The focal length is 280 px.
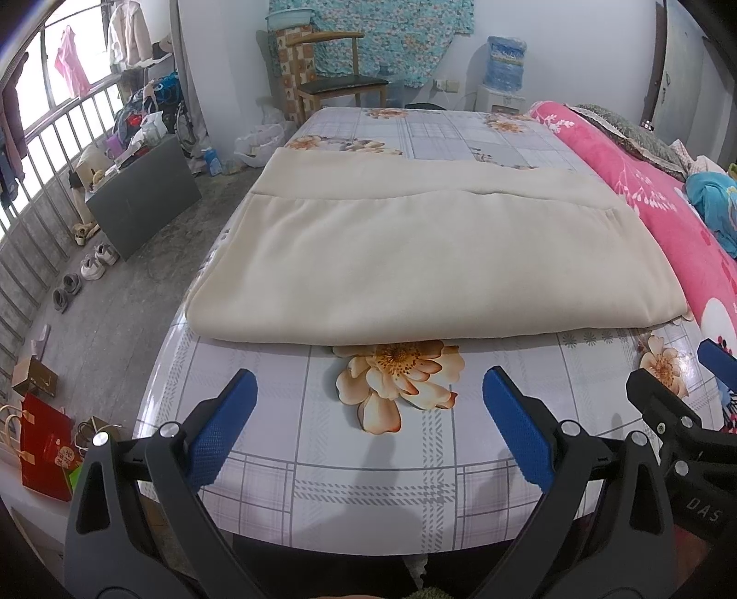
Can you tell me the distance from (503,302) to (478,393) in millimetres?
65

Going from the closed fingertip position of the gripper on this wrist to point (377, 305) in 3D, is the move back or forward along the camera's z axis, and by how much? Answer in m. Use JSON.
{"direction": "forward", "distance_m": 0.062}

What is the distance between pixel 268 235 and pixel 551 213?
277mm

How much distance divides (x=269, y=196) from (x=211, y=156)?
5.136ft

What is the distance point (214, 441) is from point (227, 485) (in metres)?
0.121

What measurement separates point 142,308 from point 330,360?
109.0cm

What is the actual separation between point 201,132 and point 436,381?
6.516 ft

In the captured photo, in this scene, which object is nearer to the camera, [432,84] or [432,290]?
[432,290]

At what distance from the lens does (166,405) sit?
0.564 feet

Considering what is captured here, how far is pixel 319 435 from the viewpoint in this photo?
166 mm

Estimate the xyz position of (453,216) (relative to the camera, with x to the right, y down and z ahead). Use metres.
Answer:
(0.070, -0.065, 0.227)

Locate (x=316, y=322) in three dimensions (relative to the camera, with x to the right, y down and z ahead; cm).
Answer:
(-3.8, 2.0, 19.3)

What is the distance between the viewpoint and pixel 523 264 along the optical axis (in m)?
0.189

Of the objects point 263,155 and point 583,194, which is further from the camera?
point 263,155

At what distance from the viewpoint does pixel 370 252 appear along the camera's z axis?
222 mm

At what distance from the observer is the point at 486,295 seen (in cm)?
18.1

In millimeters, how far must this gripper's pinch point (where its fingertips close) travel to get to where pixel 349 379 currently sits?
67

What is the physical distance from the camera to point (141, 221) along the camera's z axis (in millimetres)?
1015

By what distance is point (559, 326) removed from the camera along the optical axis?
18.1 cm

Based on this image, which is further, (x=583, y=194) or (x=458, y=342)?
(x=583, y=194)

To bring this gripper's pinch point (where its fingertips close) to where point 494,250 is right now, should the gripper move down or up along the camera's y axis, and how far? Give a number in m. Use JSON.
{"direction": "up", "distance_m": 0.067}

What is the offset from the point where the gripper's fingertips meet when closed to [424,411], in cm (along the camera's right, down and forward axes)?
(3.6, 4.4, 4.3)

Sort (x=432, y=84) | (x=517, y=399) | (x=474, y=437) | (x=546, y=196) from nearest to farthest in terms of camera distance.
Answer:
1. (x=517, y=399)
2. (x=474, y=437)
3. (x=546, y=196)
4. (x=432, y=84)

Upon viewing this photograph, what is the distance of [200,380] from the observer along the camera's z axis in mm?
186

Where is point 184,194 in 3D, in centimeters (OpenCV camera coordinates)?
(-97.1, -51.3, 117.6)

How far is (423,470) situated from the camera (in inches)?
5.87

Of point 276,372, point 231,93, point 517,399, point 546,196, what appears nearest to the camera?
point 517,399
